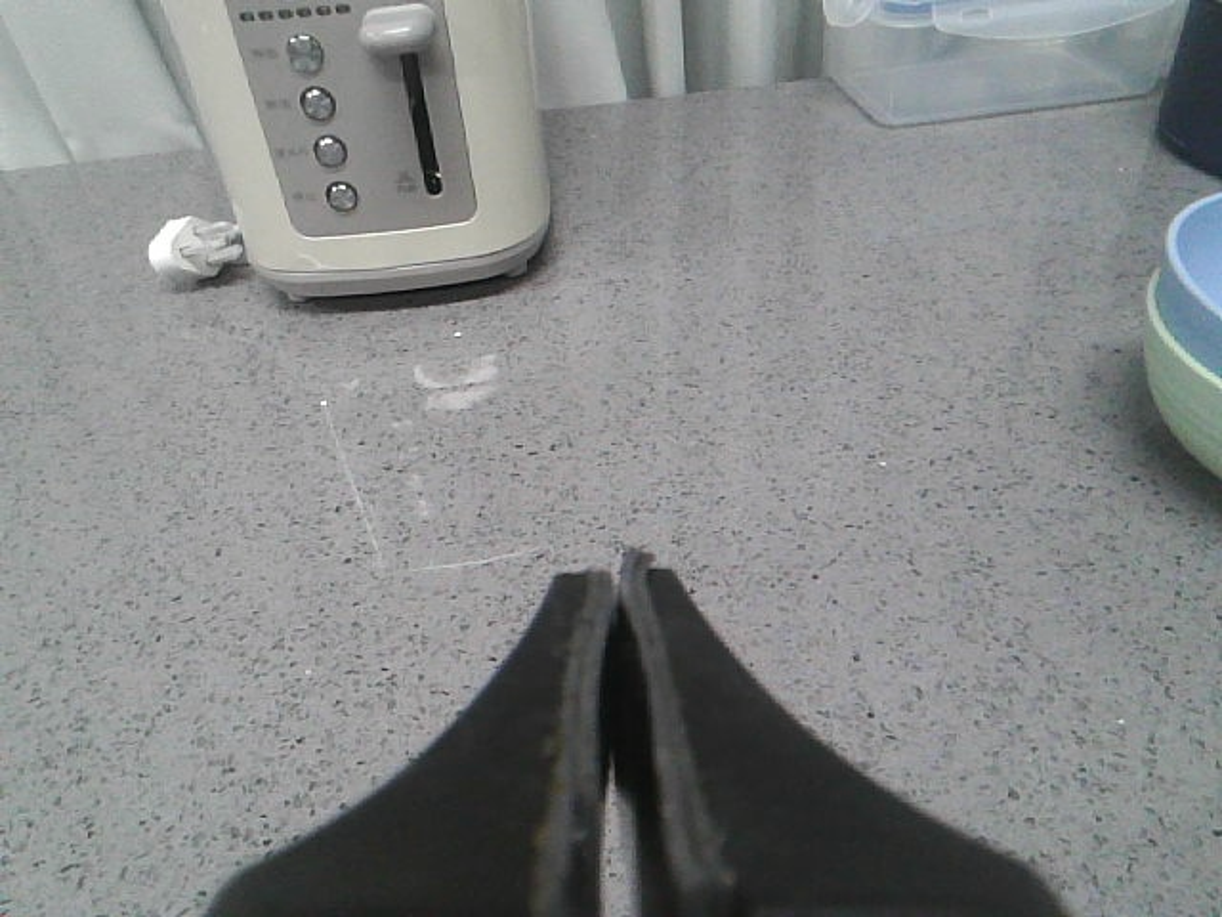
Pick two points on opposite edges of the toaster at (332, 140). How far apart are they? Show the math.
Actual size ~ 14.4 cm
Opposite edges: (212, 150), (538, 125)
Apparent size = sqrt((538 - 212)**2 + (150 - 125)**2) = 327 px
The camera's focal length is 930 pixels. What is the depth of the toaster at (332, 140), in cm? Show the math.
Depth = focal length * actual size / apparent size = 930 * 14.4 / 327 = 41.0 cm
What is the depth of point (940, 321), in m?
0.424
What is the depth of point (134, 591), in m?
0.325
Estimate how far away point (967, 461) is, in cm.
35.0
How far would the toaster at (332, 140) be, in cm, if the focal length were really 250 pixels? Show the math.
Depth = focal length * actual size / apparent size = 250 * 14.4 / 327 = 11.0 cm
